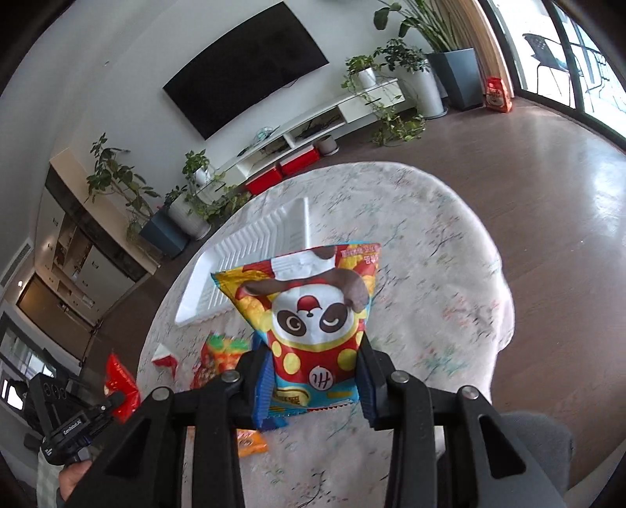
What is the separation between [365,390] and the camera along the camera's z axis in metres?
0.075

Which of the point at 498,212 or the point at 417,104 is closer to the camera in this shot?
the point at 498,212

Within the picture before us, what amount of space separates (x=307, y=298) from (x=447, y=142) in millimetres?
1654

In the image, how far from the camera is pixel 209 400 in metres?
0.060

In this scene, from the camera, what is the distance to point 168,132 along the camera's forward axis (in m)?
1.823

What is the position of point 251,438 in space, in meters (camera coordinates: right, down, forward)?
(-0.056, 0.151, 0.172)

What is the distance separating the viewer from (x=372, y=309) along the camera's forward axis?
0.227 m

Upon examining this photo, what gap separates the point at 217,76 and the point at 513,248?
2.438 meters

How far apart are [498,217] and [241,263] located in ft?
3.112

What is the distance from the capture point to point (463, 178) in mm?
966

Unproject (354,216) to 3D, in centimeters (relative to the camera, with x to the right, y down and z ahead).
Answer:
(5.9, -7.9, 34.0)

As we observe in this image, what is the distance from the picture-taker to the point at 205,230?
236.1 centimetres

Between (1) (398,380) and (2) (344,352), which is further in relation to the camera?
(2) (344,352)

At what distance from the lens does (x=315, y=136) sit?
5.795 ft

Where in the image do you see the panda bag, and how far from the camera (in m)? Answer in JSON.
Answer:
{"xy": [313, 313], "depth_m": 0.093}

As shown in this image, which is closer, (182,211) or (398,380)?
(398,380)

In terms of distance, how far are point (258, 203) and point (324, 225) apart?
0.287 m

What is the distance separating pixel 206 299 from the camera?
1.340 ft
